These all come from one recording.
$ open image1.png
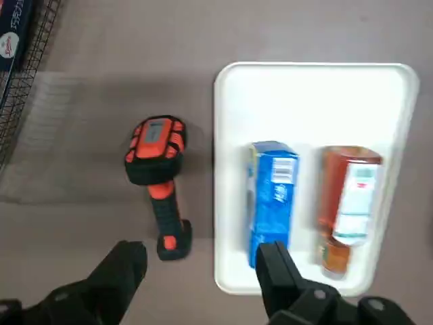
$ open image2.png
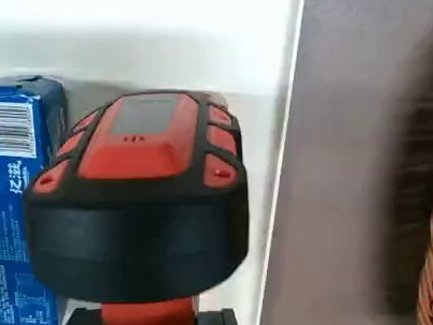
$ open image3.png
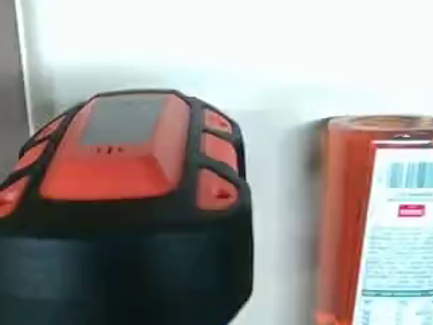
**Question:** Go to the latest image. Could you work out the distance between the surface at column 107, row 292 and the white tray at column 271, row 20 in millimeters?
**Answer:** 227 millimetres.

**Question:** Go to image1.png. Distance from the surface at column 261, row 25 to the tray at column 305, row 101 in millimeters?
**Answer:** 115 millimetres.

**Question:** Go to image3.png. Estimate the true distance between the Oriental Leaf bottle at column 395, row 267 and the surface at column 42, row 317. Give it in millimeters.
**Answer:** 203 millimetres.

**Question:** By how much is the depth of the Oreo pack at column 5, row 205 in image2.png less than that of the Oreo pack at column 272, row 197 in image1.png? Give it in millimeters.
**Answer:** 90 millimetres.

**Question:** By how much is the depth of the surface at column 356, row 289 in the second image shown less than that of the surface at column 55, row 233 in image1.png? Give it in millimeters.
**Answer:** 80 millimetres.

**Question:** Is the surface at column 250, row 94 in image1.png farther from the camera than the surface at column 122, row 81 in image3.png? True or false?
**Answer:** True.

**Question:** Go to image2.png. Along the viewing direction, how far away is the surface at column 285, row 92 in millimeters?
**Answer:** 301 millimetres.

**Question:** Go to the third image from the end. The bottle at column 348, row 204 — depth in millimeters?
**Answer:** 341 millimetres.

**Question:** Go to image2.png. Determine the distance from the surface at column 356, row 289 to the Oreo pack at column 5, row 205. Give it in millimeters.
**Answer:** 288 millimetres.

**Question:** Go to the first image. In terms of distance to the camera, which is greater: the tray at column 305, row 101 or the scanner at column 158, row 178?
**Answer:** The tray.

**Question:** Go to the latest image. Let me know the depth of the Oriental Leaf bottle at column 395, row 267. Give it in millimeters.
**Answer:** 249 millimetres.

